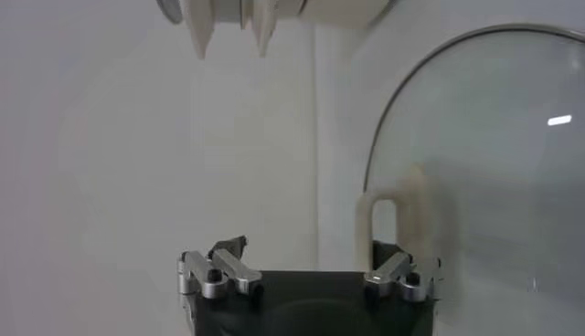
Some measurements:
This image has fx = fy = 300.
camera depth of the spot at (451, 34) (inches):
8.5
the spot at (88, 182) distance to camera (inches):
20.6
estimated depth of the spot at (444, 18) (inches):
8.7
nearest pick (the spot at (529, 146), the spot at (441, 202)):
spot at (529, 146)
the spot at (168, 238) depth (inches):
21.2
